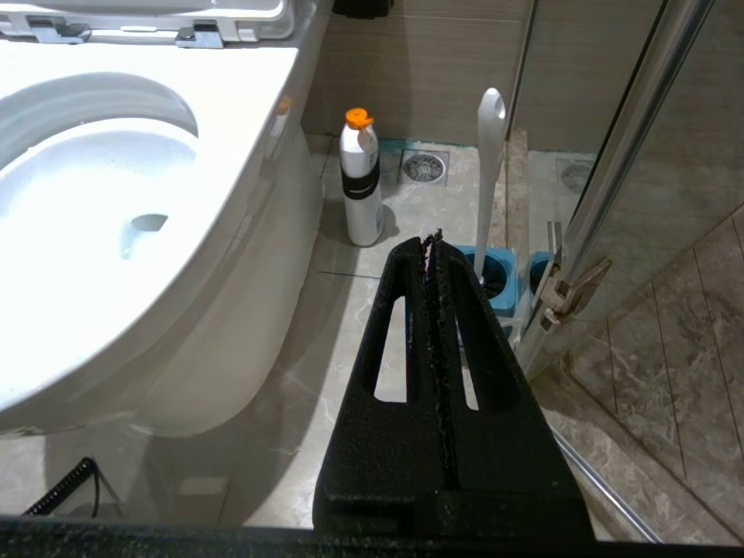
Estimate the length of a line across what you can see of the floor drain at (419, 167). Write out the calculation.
True span ≈ 8.5 cm
Endpoints: (403, 167), (444, 167)
Span in pixels = 444 − 403 = 41 px
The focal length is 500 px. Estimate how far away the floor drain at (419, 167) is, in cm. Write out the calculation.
Depth = focal length × true span ÷ span in pixels = 500 × 8.5 ÷ 41 = 103.7 cm
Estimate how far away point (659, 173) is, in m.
0.34
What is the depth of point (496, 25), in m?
0.84
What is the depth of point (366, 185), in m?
0.81
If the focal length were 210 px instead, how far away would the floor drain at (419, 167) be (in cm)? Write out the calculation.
Depth = focal length × true span ÷ span in pixels = 210 × 8.5 ÷ 41 = 43.5 cm
